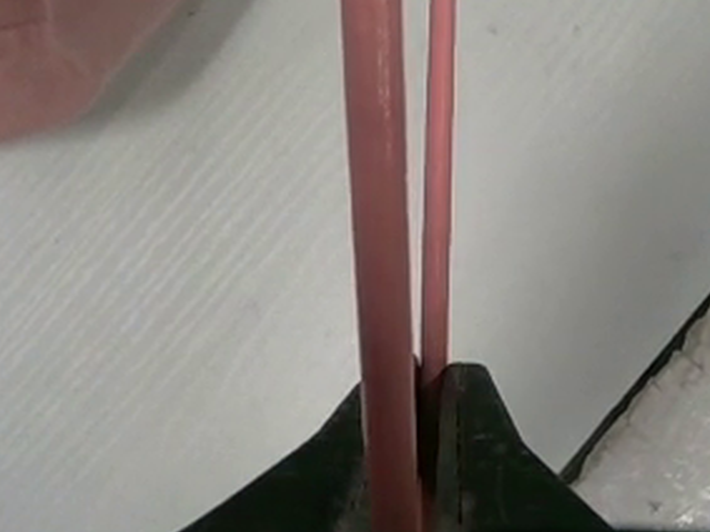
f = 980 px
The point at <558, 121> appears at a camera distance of 283 mm.
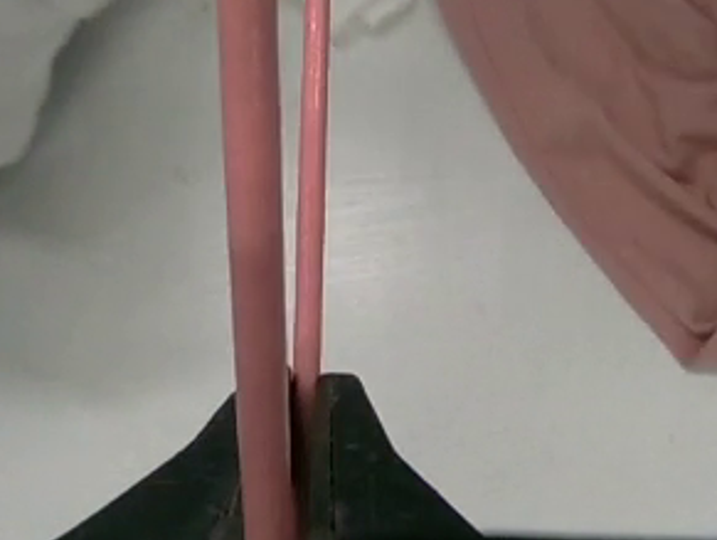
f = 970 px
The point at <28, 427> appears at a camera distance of 446 mm.
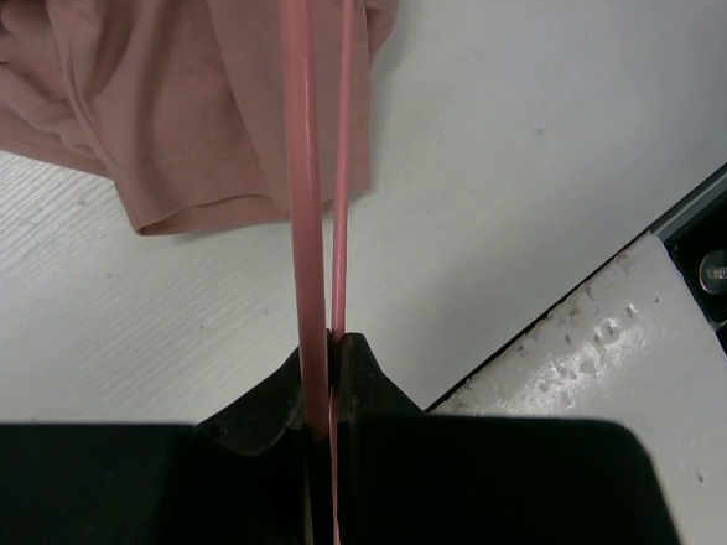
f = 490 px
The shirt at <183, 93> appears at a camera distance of 200 mm.
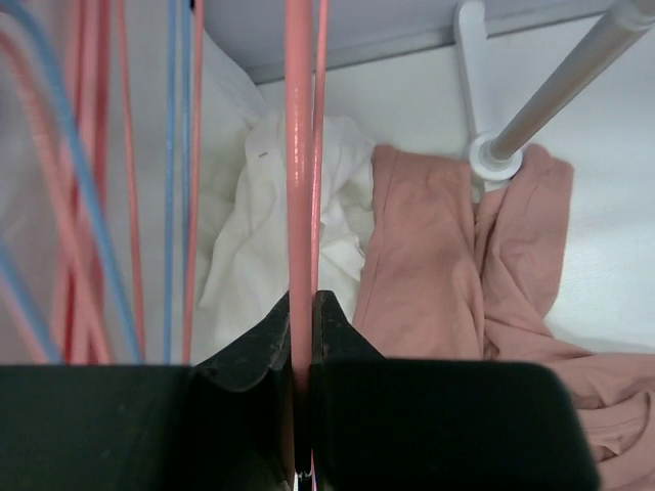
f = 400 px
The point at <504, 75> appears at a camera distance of 462 mm.
